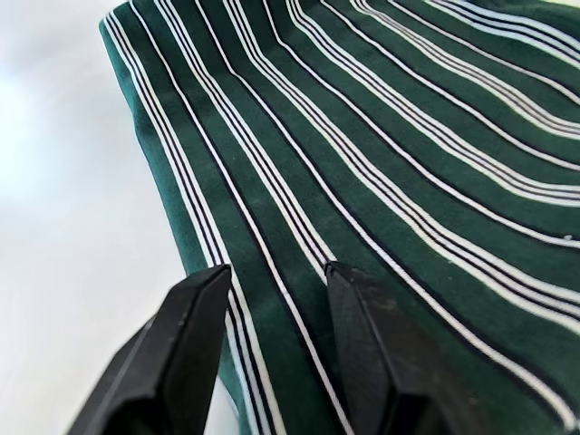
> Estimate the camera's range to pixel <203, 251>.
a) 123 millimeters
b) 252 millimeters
a)
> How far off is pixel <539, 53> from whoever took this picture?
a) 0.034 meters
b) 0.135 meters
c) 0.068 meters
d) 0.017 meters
b)
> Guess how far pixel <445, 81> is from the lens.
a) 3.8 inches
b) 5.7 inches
b)
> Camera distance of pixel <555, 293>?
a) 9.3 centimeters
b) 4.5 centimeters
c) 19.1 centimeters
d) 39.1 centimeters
a)
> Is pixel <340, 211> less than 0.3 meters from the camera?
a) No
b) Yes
b)
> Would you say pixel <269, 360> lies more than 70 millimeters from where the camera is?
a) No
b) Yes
b)
